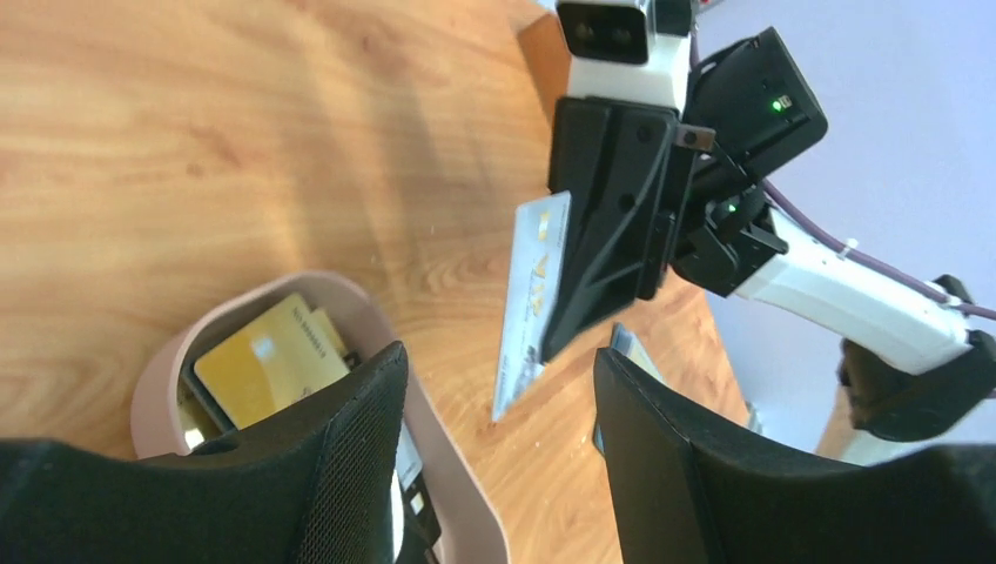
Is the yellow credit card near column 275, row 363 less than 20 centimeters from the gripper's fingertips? yes
